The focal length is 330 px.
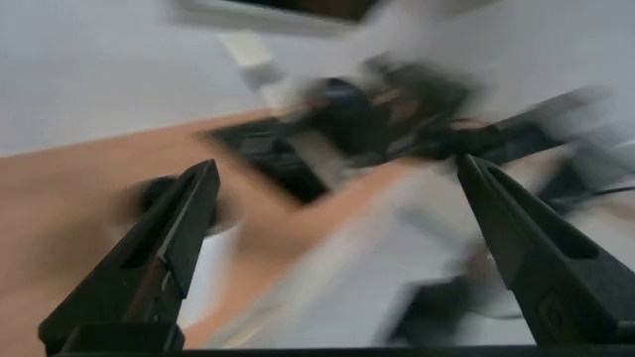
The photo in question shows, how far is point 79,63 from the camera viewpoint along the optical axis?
0.60 meters

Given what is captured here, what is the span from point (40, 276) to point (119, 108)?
0.35m

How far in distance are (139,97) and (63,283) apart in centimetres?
39.1

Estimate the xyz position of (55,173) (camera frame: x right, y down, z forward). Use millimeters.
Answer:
(-527, -20, 649)

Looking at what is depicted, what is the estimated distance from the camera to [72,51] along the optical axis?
63.2 centimetres

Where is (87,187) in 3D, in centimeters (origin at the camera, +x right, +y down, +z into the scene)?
(-42.9, 0.9, 60.5)

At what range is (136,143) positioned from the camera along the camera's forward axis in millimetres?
723

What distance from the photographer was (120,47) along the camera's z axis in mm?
624

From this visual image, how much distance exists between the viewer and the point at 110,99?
658 mm

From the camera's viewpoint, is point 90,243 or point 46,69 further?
point 46,69

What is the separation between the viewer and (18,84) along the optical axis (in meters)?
0.65

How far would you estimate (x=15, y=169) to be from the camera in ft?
2.05

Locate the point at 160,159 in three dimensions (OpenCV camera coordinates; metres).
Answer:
(-0.334, -0.051, 0.695)

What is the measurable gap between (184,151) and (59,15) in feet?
1.10

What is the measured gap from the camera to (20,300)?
44.8cm

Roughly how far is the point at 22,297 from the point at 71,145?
0.41 meters

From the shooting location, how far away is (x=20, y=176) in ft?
2.02

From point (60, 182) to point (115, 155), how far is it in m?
0.15

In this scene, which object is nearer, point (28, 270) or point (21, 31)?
point (28, 270)

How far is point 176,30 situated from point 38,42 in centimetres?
26.6

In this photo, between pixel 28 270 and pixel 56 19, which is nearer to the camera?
pixel 28 270
